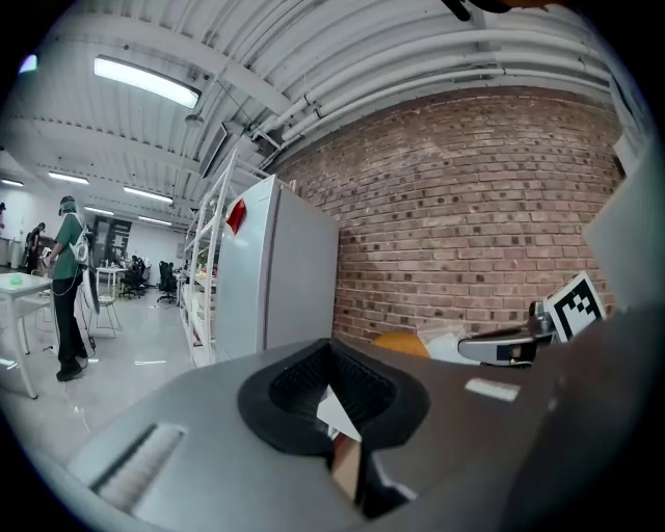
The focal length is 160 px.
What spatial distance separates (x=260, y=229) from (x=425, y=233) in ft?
2.645

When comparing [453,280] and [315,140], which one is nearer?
[453,280]

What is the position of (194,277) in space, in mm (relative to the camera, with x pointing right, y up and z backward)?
(-1252, -147, -1205)

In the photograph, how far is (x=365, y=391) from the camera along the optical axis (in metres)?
0.068

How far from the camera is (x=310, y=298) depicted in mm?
777

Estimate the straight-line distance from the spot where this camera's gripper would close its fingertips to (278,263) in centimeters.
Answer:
54.9

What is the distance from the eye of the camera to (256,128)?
4.692ft

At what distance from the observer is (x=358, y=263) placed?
38.37 inches

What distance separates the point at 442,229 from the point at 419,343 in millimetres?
576

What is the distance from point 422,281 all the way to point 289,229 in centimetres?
70.5

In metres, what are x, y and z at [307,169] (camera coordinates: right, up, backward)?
(-0.214, 0.935, -1.438)

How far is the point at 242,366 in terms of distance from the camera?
0.209 ft

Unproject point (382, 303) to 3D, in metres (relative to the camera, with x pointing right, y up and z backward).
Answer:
(0.311, -0.237, -0.848)

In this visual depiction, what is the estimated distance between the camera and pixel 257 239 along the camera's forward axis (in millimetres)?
573

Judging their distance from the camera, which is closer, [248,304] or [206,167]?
[248,304]

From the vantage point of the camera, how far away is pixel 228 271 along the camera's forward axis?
0.702 metres

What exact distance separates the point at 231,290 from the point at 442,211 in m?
1.139

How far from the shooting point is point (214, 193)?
1.284 meters

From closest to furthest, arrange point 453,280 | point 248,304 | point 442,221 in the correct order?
point 248,304 → point 453,280 → point 442,221

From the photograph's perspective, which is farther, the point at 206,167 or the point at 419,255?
the point at 206,167

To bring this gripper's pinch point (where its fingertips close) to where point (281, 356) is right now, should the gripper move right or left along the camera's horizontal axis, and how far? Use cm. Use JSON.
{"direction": "left", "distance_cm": 3.4}

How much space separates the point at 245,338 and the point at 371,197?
3.445ft

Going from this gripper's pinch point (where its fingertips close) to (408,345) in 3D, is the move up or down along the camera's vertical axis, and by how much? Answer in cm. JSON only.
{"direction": "down", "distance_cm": 30.9}

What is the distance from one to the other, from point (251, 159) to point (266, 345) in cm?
219.5

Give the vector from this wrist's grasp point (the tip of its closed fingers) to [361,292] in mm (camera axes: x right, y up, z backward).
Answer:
(193, -132, -828)

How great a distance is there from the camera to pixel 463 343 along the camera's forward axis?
6.36 inches

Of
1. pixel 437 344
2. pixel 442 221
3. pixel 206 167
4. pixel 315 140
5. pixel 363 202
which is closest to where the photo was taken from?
pixel 437 344
